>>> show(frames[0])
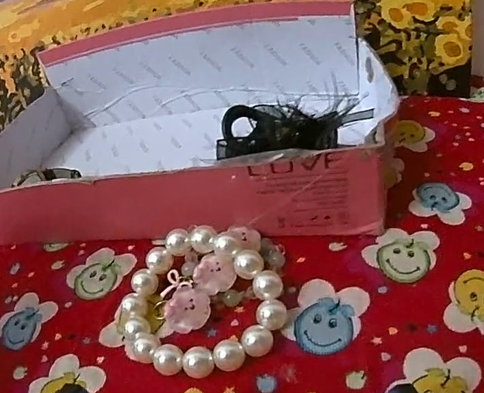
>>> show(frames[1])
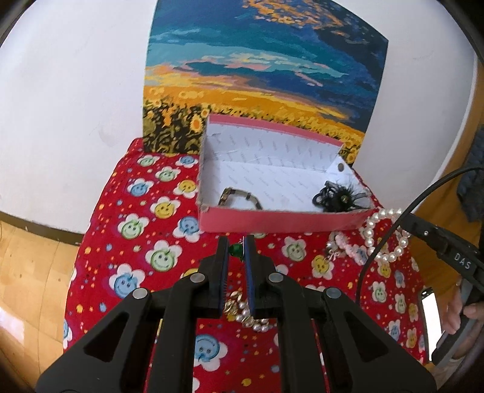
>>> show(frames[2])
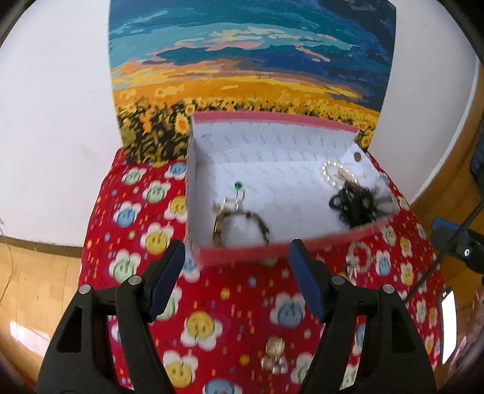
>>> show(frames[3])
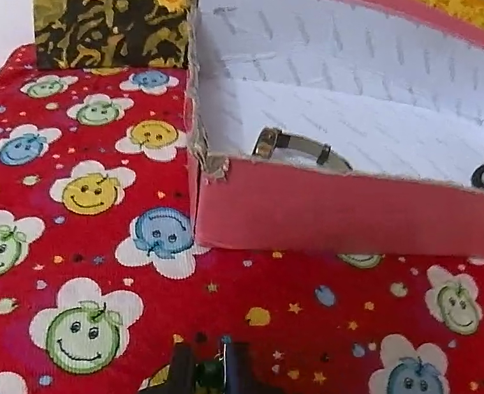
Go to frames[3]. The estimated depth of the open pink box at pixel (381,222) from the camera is 6.2 in.
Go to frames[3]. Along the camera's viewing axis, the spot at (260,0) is 9.7 in out.
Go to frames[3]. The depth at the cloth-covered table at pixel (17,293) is 5.2 in.
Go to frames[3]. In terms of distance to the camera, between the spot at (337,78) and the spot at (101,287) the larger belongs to the spot at (337,78).
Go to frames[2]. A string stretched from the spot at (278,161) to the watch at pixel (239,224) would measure 5.8 in.
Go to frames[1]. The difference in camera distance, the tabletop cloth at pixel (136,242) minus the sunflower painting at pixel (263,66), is -3.0 in.
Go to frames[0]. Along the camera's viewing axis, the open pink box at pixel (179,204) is 8.5 in out.
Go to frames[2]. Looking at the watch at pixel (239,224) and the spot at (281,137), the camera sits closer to the watch at pixel (239,224).
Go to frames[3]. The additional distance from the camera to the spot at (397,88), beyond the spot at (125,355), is 7.2 in.
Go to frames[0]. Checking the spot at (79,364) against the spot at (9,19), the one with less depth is the spot at (79,364).
